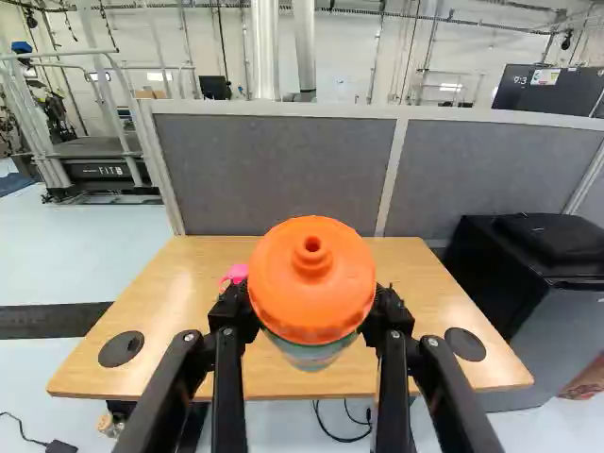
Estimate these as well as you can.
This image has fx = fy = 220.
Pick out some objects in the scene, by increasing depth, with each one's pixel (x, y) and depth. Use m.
1. black mini fridge: [538, 278]; 0.639 m
2. gray partition panel: [230, 175]; 0.857 m
3. gray partition panel: [448, 170]; 0.876 m
4. treadmill: [92, 164]; 2.614 m
5. black monitor: [212, 87]; 5.084 m

